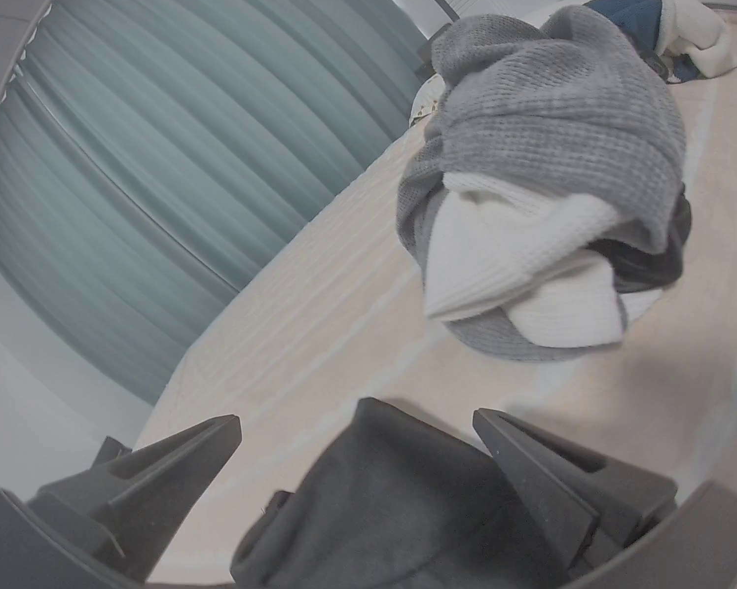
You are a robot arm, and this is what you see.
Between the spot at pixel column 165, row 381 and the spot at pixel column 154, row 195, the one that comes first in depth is the spot at pixel column 154, row 195.
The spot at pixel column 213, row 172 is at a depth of one hundred nine centimetres.
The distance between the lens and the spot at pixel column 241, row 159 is one hundred ten centimetres.
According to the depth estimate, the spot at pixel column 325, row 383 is twenty-two centimetres from the camera.
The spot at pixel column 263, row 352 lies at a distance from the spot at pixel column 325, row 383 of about twenty-one centimetres.
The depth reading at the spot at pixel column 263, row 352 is thirty-eight centimetres.
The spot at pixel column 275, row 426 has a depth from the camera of twenty-two centimetres.
